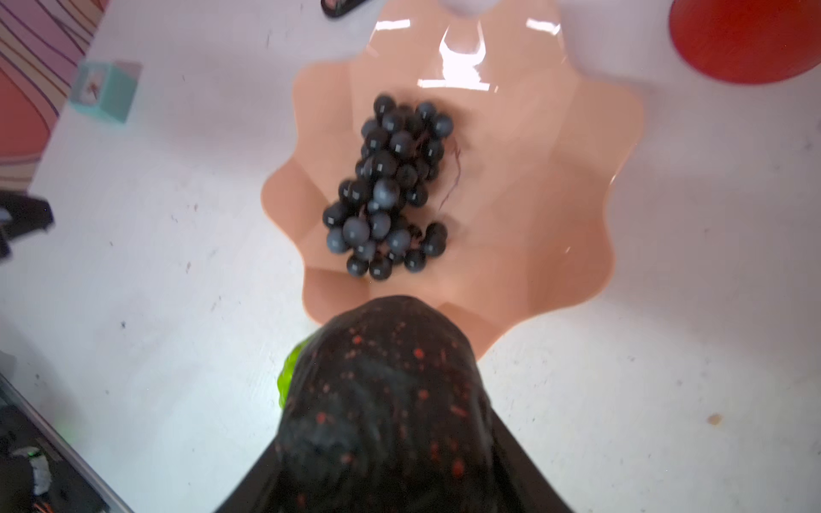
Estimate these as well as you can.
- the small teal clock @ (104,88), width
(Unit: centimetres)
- ~7.3 cm
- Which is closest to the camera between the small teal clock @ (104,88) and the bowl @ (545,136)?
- The bowl
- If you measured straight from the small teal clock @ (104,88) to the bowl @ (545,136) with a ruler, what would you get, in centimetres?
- ~50.3 cm
